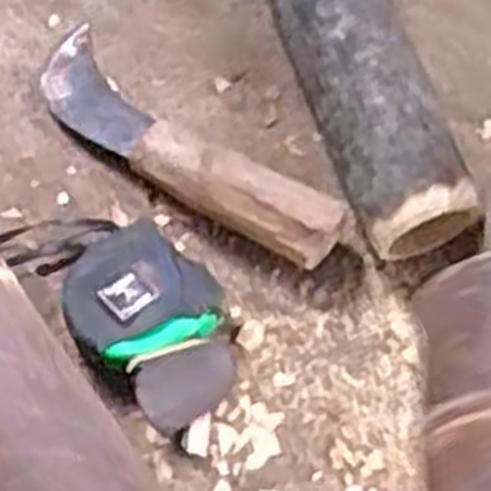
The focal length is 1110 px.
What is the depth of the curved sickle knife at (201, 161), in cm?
66.4
